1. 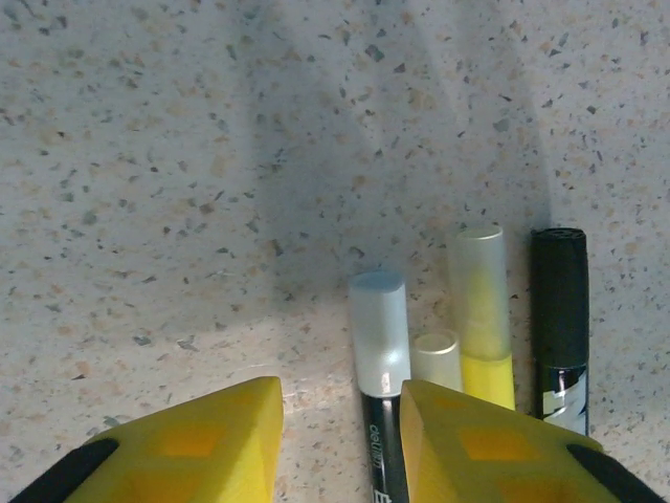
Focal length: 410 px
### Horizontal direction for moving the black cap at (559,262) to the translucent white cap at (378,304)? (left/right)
left

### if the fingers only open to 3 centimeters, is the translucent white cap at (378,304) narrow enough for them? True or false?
true

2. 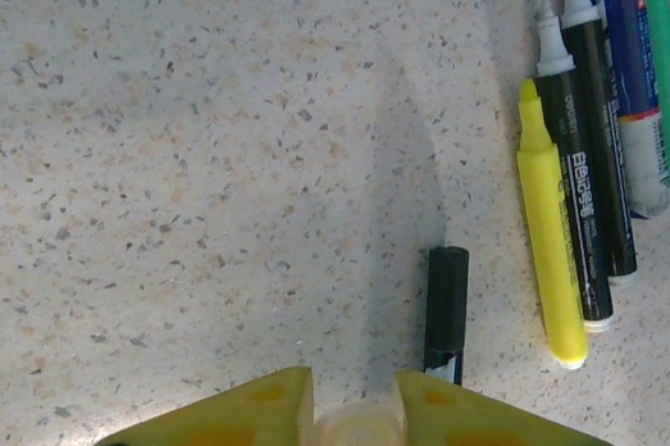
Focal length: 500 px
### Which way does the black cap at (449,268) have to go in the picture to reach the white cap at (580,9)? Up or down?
up

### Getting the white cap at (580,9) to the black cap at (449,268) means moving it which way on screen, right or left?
left

